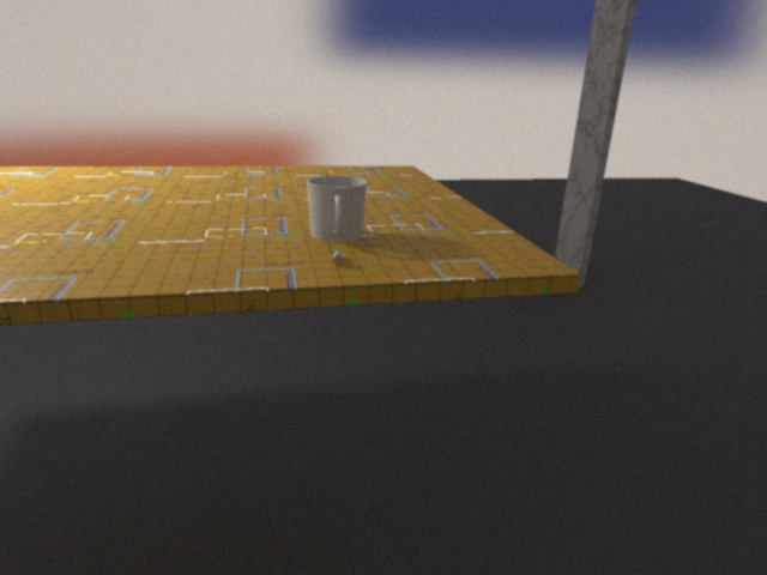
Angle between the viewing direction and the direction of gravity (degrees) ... 68
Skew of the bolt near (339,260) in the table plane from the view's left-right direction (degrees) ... 76
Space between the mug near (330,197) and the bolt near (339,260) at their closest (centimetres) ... 4.5
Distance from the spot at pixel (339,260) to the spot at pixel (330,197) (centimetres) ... 13.0
